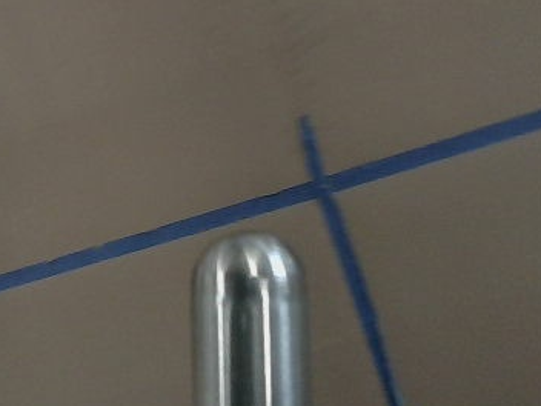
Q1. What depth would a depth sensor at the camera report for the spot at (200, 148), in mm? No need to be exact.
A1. 398

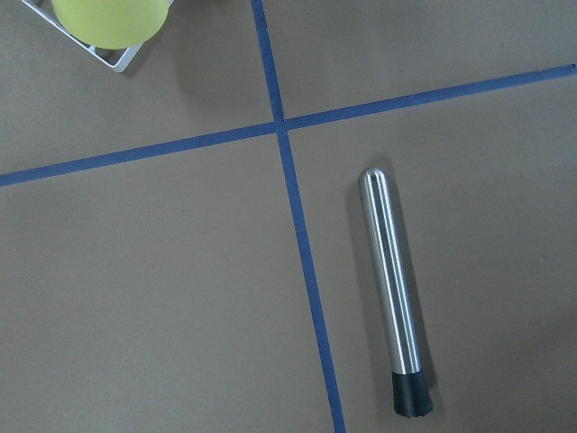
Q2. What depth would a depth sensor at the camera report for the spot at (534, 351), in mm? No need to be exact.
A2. 370

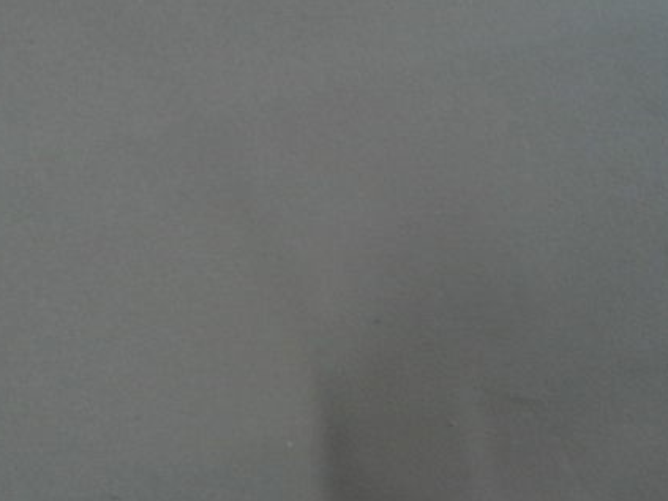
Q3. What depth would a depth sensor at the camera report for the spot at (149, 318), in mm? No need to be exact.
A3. 166

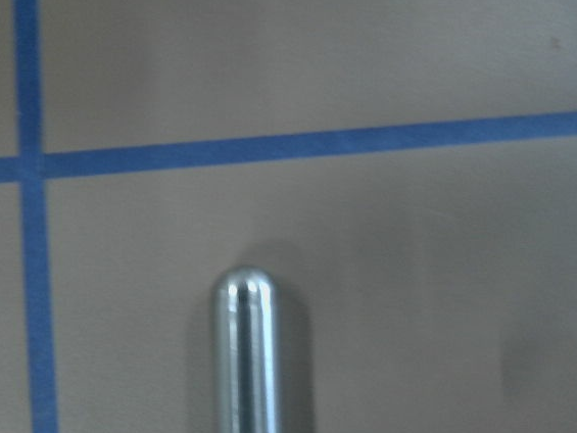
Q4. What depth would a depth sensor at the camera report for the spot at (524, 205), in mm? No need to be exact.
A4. 183

